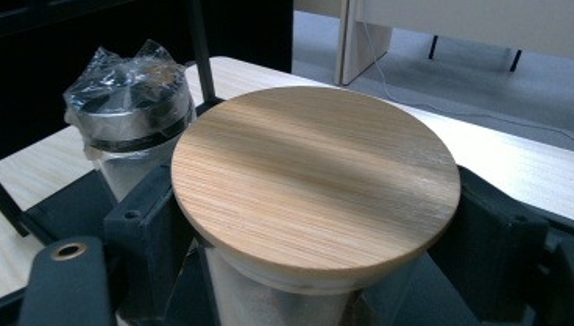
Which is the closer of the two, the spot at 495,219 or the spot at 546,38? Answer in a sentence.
The spot at 495,219 is nearer the lens.
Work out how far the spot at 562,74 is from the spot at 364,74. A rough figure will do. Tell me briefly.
Estimated: 1044 millimeters.
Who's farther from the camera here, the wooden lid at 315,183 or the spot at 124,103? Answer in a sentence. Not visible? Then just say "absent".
The spot at 124,103 is further away.
